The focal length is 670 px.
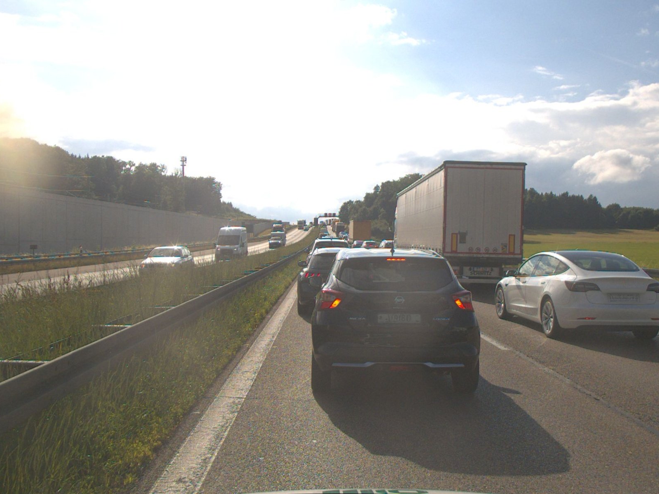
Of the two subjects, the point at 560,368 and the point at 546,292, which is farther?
the point at 546,292

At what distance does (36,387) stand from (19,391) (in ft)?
0.82

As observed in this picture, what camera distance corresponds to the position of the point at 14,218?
5345 cm

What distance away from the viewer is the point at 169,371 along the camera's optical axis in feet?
20.5

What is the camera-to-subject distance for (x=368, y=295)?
6.67m

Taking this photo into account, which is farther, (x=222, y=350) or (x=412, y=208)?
(x=412, y=208)

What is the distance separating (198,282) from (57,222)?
5501 cm

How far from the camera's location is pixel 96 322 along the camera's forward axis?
233 inches

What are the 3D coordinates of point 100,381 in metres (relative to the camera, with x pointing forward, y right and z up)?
(5.43, -1.86, -1.04)

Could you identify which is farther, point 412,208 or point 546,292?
point 412,208

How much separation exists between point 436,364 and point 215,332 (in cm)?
401

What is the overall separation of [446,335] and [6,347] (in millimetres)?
3944

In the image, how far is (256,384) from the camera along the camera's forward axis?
24.4ft

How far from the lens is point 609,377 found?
7803mm

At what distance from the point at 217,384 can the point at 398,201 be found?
89.8 feet

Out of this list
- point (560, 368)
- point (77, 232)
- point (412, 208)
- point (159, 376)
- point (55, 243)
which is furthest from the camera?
point (77, 232)

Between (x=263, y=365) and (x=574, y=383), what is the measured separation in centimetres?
372

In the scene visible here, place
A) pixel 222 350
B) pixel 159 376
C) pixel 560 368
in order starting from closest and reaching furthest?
pixel 159 376 → pixel 560 368 → pixel 222 350

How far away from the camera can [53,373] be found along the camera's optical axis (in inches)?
171

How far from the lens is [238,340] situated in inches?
398

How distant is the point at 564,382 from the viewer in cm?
745

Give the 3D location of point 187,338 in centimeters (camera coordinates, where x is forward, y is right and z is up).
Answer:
(775, -164, -101)

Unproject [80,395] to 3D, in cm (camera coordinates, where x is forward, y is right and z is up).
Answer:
(504, -187, -106)
